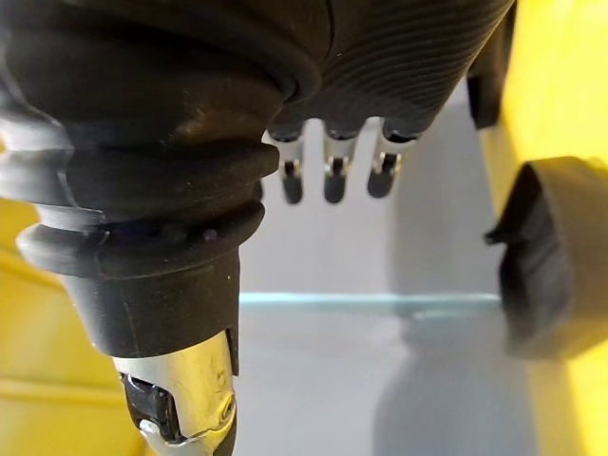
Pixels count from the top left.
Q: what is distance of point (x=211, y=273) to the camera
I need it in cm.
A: around 6.9 centimeters
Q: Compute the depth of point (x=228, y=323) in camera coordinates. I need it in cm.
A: around 8.1 centimeters
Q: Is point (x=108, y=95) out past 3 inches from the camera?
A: no
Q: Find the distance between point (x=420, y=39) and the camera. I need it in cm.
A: around 6.3 centimeters
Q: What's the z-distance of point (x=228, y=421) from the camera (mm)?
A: around 97 millimeters
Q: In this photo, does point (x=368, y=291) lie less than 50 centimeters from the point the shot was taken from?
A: no
